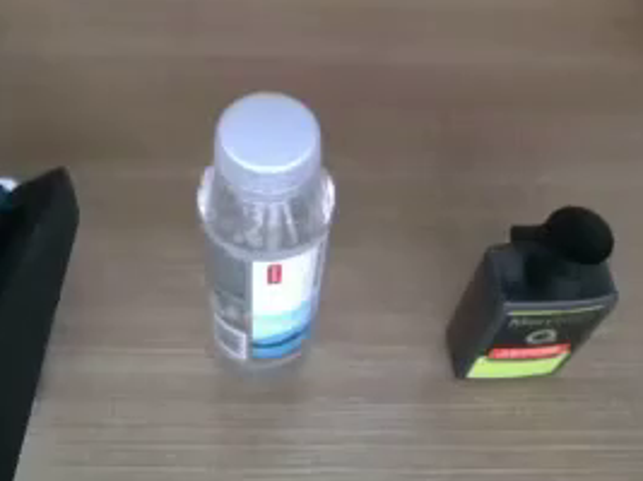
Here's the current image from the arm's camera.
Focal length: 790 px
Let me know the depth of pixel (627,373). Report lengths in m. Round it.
0.49 m or so.

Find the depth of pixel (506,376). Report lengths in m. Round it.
0.47 m from the camera.

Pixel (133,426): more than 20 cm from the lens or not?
Yes

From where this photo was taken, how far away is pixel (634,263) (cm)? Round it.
Roughly 53 cm from the viewpoint.

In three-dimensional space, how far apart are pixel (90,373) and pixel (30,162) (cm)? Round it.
Roughly 16 cm.

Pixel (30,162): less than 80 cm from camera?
Yes

